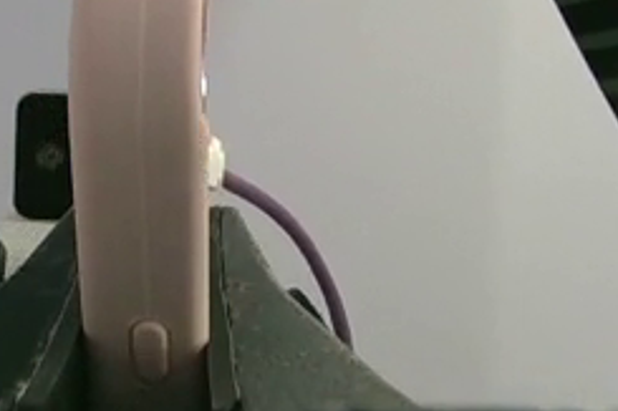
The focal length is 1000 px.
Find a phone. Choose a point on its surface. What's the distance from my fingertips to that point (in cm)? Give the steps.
Where the fingertips would meet: at (160, 219), depth ≈ 14.9 cm
Phone: at (139, 132), depth ≈ 8.7 cm
Forward = object depth - fingertip depth = 8.7 - 14.9 = -6.2 cm
Right of the fingertips ≈ 0.0 cm
Down from the fingertips ≈ -1.5 cm
Distance = √(forward² + right² + down²) = √((-6.2)² + 0.0² + (-1.5)²) = 6.4 cm
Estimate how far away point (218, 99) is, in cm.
86.5
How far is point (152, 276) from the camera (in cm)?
9.0
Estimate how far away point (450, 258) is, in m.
0.901
